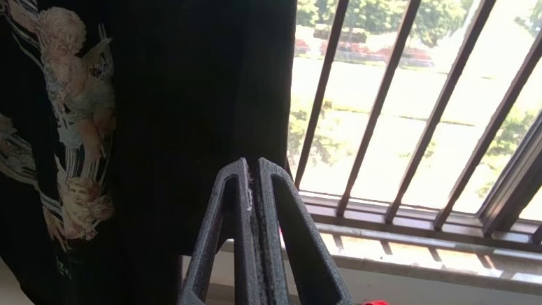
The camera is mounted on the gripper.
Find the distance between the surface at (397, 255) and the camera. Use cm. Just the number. 119.9
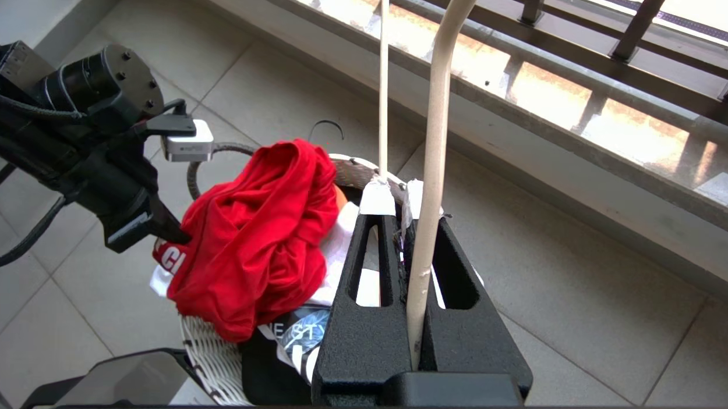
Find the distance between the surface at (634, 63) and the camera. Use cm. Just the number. 45.9
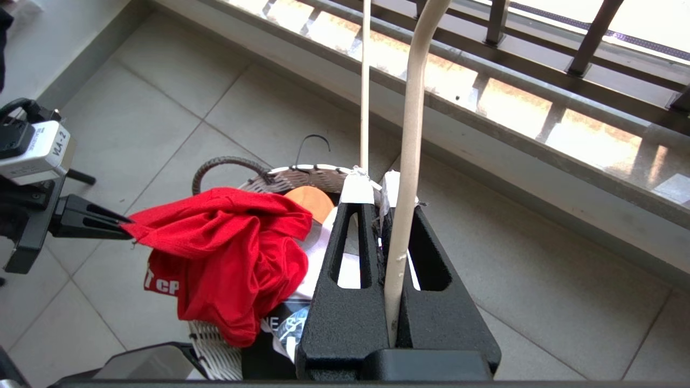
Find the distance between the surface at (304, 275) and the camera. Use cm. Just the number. 46.2
